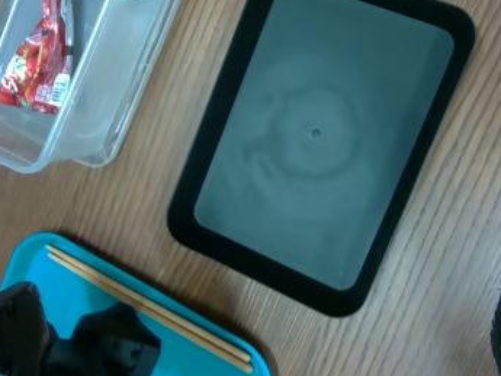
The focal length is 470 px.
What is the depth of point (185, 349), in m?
0.461
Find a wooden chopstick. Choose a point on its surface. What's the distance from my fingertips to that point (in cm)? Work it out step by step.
Where the fingertips would meet: at (264, 310), depth ≈ 9.5 cm
Wooden chopstick: at (206, 340), depth ≈ 45.1 cm
Ahead = object depth − fingertip depth = 45.1 − 9.5 = 35.6 cm
Right of the fingertips ≈ -5.6 cm
Down from the fingertips ≈ 16.0 cm
Distance = √(ahead² + right² + down²) = √(35.6² + (-5.6)² + 16.0²) = 39.4 cm
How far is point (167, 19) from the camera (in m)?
0.464
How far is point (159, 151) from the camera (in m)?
0.469
